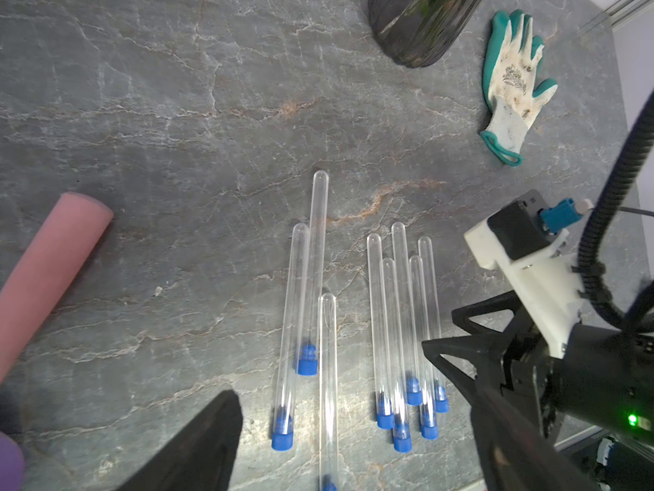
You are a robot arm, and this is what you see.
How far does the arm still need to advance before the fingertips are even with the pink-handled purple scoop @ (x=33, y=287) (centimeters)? 6.4 centimeters
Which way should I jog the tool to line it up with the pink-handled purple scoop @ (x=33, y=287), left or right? left
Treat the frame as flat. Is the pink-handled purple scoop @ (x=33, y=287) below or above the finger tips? above
